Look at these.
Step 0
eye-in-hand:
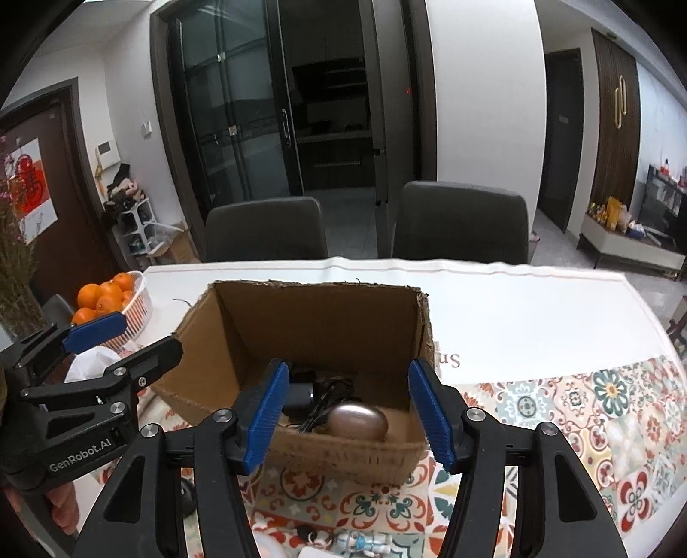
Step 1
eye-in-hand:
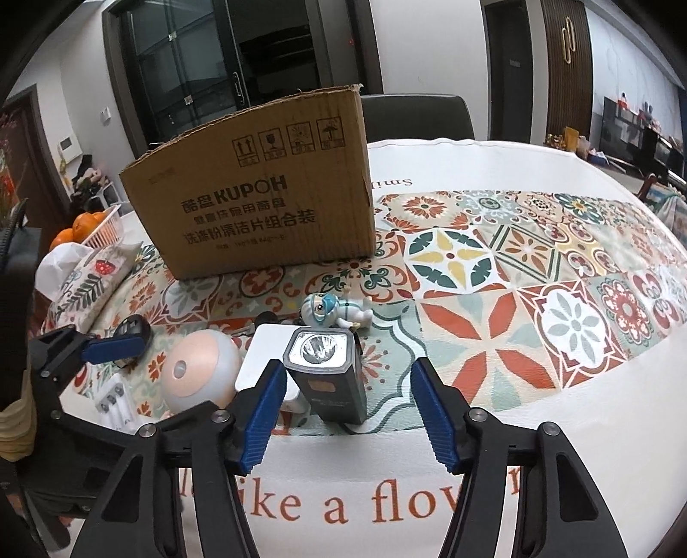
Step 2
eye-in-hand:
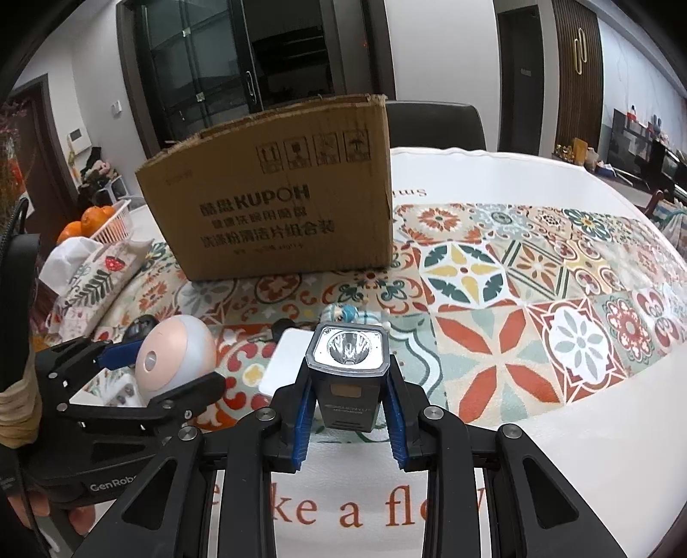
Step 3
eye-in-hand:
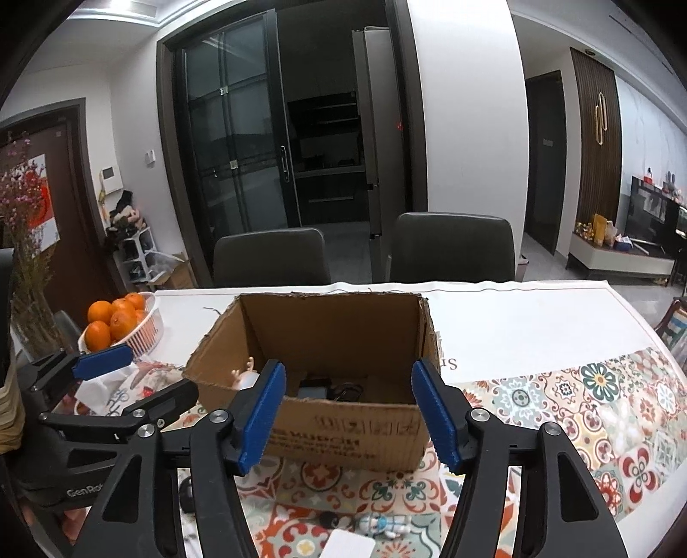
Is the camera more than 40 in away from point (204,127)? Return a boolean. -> True
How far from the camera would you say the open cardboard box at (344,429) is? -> 7.6 in, roughly.
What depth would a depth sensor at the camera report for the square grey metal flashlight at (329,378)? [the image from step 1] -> Its depth is about 3.9 in.
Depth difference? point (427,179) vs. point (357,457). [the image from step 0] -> Close to 40.6 in.
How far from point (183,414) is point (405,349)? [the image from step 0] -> Close to 9.3 in.
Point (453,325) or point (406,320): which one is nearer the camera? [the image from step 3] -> Point (406,320) is closer.
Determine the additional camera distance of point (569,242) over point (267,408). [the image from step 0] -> 73.2 in more distance.
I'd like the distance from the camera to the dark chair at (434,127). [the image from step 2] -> I'd estimate 24.5 in.
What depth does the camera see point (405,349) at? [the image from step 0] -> 11.1 in.
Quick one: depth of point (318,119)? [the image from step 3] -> Approximately 107.7 in.
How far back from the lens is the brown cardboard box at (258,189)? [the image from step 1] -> About 7.3 in from the camera.
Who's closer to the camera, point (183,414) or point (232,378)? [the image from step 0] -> Point (183,414).
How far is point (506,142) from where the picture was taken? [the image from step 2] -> The depth is 100.7 in.
